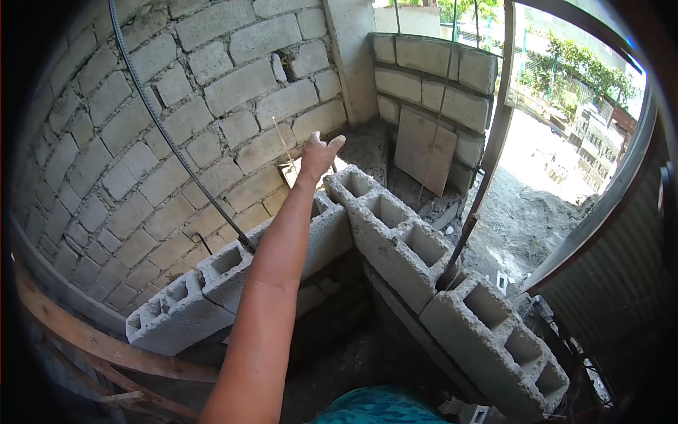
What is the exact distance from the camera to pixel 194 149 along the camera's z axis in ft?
3.197

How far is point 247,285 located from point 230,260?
0.235 m

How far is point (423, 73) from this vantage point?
90.3 cm

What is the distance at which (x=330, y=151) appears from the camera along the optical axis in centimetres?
44.6

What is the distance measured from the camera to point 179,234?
3.873 ft

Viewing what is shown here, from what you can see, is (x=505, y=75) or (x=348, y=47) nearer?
(x=505, y=75)

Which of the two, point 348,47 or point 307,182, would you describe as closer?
point 307,182

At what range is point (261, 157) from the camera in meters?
1.260

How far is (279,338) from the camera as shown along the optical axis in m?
0.243

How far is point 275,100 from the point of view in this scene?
1.091 metres

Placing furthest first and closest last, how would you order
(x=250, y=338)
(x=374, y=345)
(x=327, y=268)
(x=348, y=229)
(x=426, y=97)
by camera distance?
(x=374, y=345)
(x=426, y=97)
(x=327, y=268)
(x=348, y=229)
(x=250, y=338)

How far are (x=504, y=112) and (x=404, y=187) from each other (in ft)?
2.595

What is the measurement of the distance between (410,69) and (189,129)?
1.250 meters

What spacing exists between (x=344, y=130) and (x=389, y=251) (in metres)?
1.306

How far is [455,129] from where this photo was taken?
3.227 feet

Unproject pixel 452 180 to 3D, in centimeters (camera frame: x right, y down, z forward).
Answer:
(69.2, -24.6, 125.3)

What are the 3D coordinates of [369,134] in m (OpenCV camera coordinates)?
(0.179, -0.584, 1.424)

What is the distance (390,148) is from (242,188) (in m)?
1.040

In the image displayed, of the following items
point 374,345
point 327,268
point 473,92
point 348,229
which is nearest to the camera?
point 348,229

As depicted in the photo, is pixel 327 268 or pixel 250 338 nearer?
pixel 250 338

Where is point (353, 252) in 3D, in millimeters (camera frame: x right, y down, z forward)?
(29, 101, 650)

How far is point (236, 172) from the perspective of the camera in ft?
3.995

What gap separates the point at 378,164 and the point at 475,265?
1.041m
